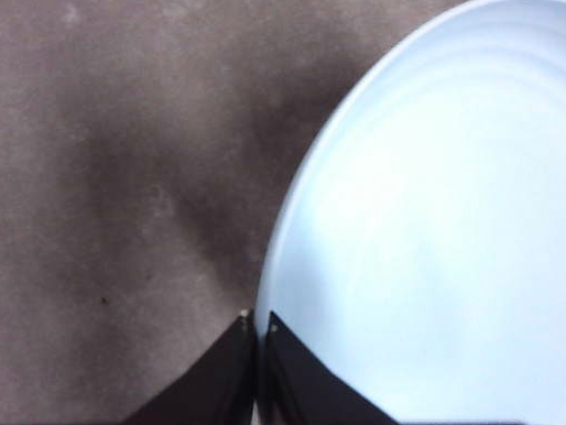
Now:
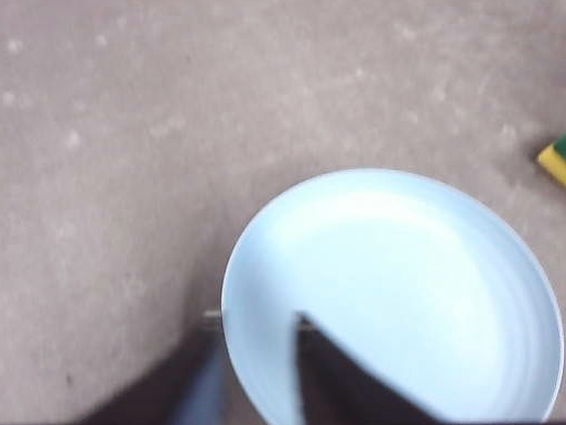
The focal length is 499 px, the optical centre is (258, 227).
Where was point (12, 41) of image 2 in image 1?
out of view
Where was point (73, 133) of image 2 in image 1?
[70, 6]
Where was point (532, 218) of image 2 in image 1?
hidden
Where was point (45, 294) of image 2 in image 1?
[65, 209]
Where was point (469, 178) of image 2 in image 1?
hidden
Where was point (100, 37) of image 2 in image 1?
out of view
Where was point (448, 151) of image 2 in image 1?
hidden
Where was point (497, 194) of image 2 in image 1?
hidden
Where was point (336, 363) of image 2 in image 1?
on the gripper
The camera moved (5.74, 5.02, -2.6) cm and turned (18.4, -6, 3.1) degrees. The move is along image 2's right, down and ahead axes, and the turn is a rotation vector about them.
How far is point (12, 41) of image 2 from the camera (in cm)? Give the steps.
Same point in image 1: out of view, so can't triangulate
Depth by eye ≈ 48.2 cm
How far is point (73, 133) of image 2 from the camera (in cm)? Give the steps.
Same point in image 1: (70, 6)
Lens distortion: small
Corrected for the turn = (70, 6) rotated by (-18.4, 6, -3.1) degrees = (134, 191)
Shift in x = 134 - 73 = 61 px
Pixels from centre = 134 - 258 = -124 px
Depth = (focal length · move right - pixels from centre · move ahead) / shift = (499 · 5.74 - (-124) · (-2.6)) / 61 = (2864.26 - 322.4) / 61 = 2541.86 / 61 = 41.7 cm
